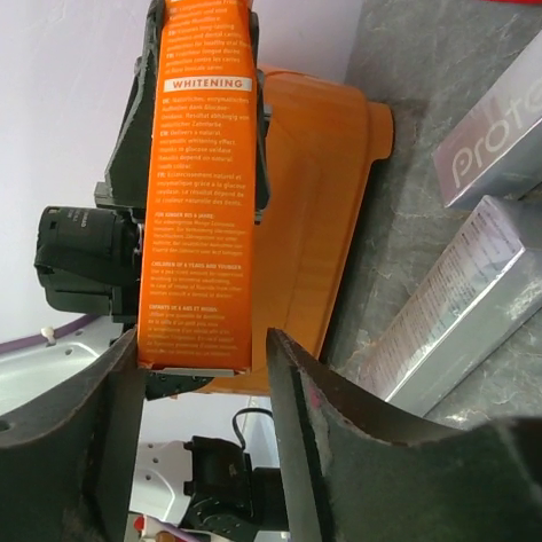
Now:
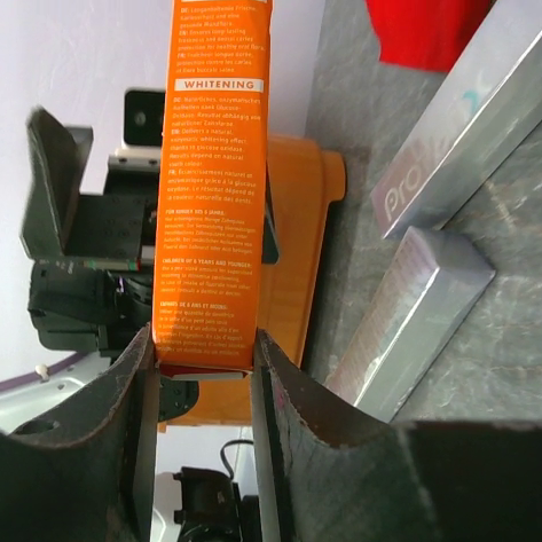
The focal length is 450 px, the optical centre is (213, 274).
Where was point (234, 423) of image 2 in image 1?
[248, 392]
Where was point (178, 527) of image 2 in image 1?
[187, 499]
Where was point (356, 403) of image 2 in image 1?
[396, 392]
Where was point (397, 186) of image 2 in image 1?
[471, 145]
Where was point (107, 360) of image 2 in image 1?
[119, 326]
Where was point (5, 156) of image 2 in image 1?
[13, 93]
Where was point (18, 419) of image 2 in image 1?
[23, 385]
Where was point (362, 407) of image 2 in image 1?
[401, 395]
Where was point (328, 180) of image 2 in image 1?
[373, 135]
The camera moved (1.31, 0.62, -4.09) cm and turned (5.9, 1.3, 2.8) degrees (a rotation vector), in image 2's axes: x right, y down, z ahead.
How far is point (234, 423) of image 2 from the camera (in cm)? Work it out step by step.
Same point in image 1: (248, 392)
Lens distortion: small
With the camera's turn undone = (248, 392) rotated by (-5.9, -1.3, -2.8) degrees = (246, 441)
Parallax in y = 441 - 423 = 18 px
Pixels from centre = 441 - 274 = 167 px
Depth = (focal length · move down - pixels from centre · move ahead) / parallax = (450 · 0.62 - 167 · (-4.09)) / 18 = (279 - (-683.03)) / 18 = 962.03 / 18 = 53.4 cm
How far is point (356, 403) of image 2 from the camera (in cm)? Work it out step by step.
Same point in image 1: (396, 392)
Lens distortion: small
With the camera's turn undone = (396, 392) rotated by (-5.9, -1.3, -2.8) degrees = (397, 433)
Parallax in x = 397 - 356 = 41 px
Pixels from centre = 397 - 213 = 184 px
Depth = (focal length · move right - pixels from centre · move ahead) / parallax = (450 · 1.31 - 184 · (-4.09)) / 41 = (589.5 - (-752.56)) / 41 = 1342.06 / 41 = 32.7 cm
